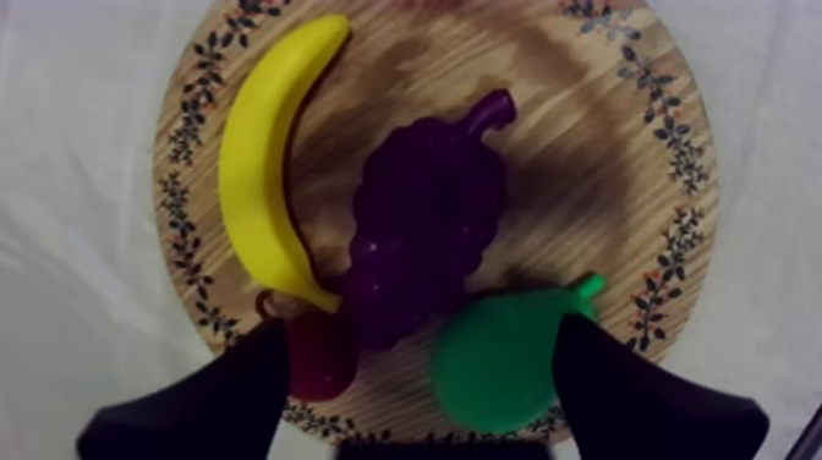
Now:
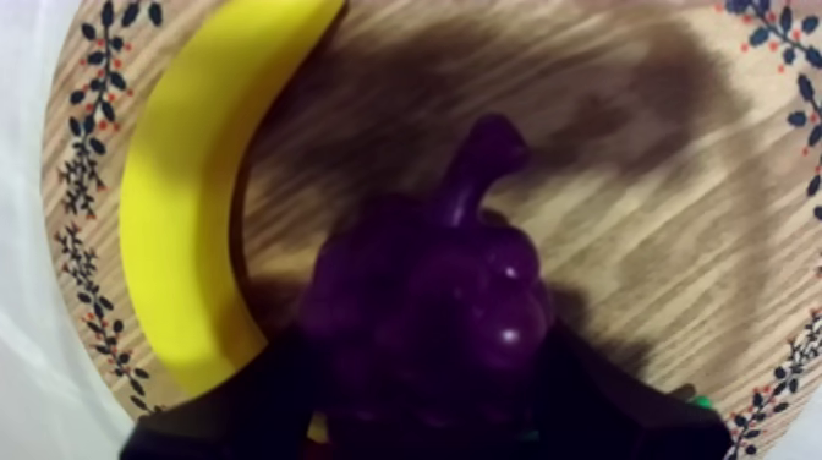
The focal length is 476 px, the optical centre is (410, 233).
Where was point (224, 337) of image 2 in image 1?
[275, 221]
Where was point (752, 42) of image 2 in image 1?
[583, 30]
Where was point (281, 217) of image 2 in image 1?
[314, 157]
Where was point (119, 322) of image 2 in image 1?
[198, 239]
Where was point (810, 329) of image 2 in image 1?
[679, 224]
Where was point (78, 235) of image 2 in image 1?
[178, 178]
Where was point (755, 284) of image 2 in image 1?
[621, 188]
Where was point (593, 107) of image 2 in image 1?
[488, 81]
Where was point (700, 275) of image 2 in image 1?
[577, 185]
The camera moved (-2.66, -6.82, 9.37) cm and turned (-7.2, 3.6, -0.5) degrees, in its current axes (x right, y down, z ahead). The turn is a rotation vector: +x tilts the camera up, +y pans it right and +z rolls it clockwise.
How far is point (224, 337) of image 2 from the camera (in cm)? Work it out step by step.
Match in image 1: (275, 221)
Lens distortion: too large to triangulate
Estimated depth ≈ 13.5 cm
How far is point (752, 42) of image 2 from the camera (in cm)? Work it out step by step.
Match in image 1: (583, 30)
Lens distortion: too large to triangulate
Estimated depth ≈ 10.3 cm
